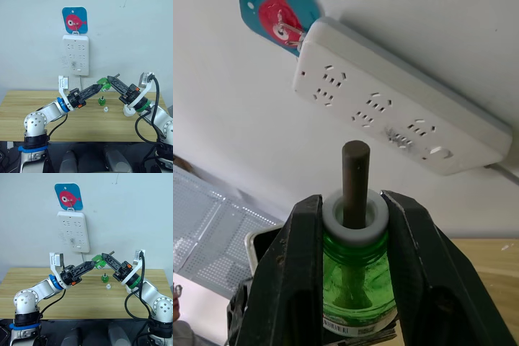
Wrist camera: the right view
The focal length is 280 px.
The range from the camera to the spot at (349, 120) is 274mm.
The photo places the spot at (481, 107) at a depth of 245mm.
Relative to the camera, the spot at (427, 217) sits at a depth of 79mm.
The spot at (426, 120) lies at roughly 229mm from the camera.
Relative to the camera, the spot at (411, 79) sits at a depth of 217mm.
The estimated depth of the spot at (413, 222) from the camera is 76mm.
